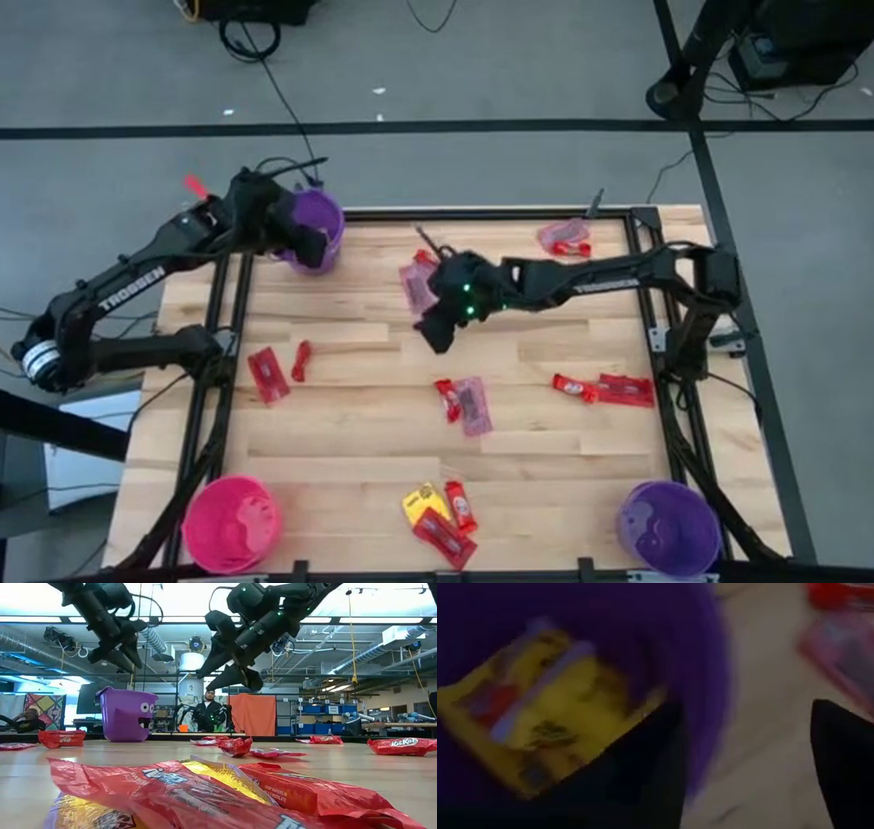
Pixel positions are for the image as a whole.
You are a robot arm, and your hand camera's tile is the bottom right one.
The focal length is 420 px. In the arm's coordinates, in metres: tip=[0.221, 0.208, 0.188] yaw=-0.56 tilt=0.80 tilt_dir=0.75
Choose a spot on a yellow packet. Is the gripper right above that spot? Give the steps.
Yellow packet: pixel (538, 708)
Going straight down, the gripper lands at: (705, 758)
Gap right in the picture ≈ -0.072 m
Gap up in the picture ≈ 0.033 m
Picture right, in the arm's axes = (cos(yaw), sin(yaw)) = (cos(-0.56), sin(-0.56)) = (0.847, -0.531)
Picture up, in the arm's axes = (-sin(yaw), cos(yaw)) = (0.531, 0.847)
Move = gap right × picture right + gap up × picture up = -0.072 × (0.847, -0.531) + 0.033 × (0.531, 0.847) = (-0.043, 0.066) m
Goal = tip + move = (0.221, 0.208) + (-0.043, 0.066) = (0.178, 0.274) m
Length of the move = √((-0.043)² + 0.066²) = 0.079 m
Lined up (within 0.02 m)? 0.079 ≥ 0.02, so no
